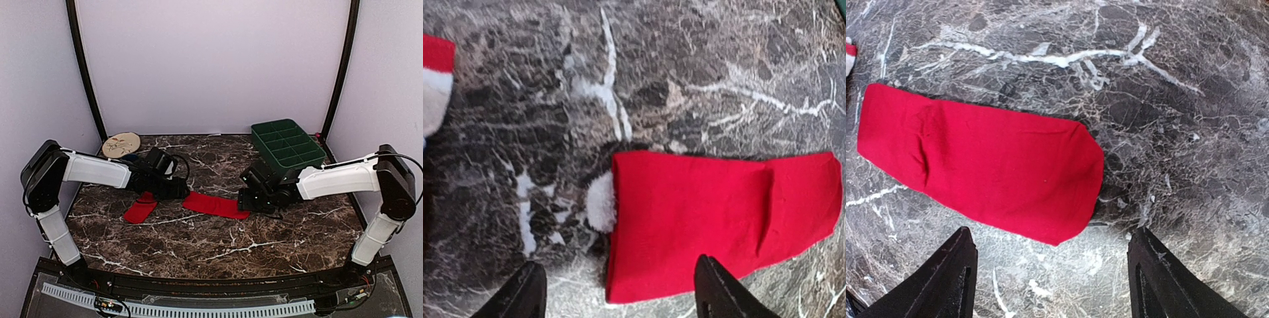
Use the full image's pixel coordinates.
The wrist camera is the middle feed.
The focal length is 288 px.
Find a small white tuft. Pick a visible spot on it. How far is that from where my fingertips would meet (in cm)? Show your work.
Where the fingertips would meet: at (620, 271), depth: about 9.0 cm
Small white tuft: at (601, 202), depth: about 13.4 cm
Forward = object depth - fingertip depth = 13.4 - 9.0 = 4.4 cm
Right of the fingertips: about -0.8 cm
Down from the fingertips: about -1.3 cm
Total distance = sqrt(forward^2 + right^2 + down^2) = sqrt(4.4^2 + (-0.8)^2 + (-1.3)^2) = 4.7 cm
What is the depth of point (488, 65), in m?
0.12
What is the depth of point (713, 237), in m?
0.15
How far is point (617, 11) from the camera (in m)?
0.15
